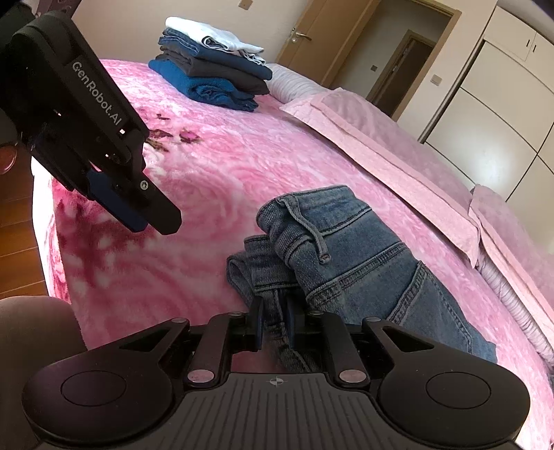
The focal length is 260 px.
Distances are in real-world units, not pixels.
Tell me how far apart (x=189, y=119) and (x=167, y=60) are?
0.307m

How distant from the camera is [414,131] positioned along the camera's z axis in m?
1.849

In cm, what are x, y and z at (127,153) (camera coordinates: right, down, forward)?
(-6.9, -4.0, 10.0)

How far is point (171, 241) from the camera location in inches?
7.53

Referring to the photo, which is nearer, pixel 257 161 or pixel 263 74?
pixel 257 161

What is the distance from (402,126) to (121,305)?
2.375 m

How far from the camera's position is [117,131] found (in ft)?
0.300

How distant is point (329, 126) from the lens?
717 millimetres

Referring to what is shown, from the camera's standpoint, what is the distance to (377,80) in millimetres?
2824

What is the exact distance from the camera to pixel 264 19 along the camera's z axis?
1399 mm

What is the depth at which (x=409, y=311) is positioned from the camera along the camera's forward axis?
17.4 centimetres

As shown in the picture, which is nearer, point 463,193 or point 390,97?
point 463,193

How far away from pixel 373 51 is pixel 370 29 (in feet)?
1.311

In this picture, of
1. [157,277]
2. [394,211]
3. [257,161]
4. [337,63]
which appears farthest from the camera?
[337,63]

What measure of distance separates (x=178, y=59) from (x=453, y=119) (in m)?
2.149

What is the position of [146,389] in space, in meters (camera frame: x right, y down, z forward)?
(-0.030, 0.035, 0.047)

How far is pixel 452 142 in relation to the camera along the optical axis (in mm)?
1687

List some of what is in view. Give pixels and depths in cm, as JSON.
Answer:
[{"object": "pink flowered blanket", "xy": [215, 180], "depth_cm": 28.9}]
